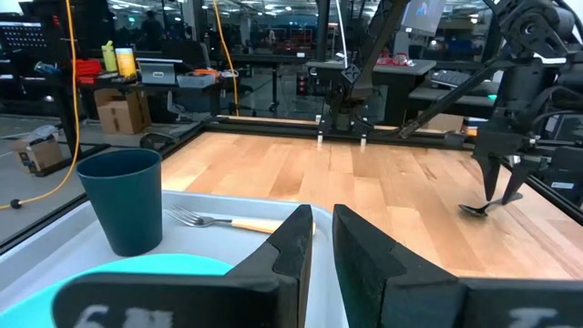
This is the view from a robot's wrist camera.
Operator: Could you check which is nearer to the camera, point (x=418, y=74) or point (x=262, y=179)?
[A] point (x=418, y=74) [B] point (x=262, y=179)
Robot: [B]
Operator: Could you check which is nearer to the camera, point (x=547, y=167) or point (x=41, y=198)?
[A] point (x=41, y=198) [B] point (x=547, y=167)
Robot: [B]
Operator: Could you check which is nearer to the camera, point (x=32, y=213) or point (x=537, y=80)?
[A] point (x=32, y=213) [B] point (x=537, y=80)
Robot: [B]
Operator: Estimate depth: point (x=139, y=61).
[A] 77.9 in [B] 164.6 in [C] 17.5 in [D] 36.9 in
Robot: [A]
